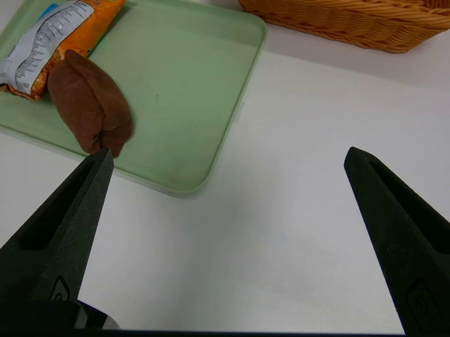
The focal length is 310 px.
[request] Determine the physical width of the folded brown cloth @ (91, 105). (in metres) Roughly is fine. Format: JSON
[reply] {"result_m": 0.07}
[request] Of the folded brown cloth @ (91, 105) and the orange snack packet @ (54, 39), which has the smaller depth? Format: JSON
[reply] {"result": "folded brown cloth"}
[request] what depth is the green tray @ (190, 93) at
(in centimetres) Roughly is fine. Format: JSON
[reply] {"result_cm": 39}
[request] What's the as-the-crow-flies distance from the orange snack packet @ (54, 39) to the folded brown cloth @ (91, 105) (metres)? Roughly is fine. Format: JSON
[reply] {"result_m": 0.13}
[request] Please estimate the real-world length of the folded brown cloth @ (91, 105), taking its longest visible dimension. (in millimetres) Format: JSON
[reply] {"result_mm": 126}
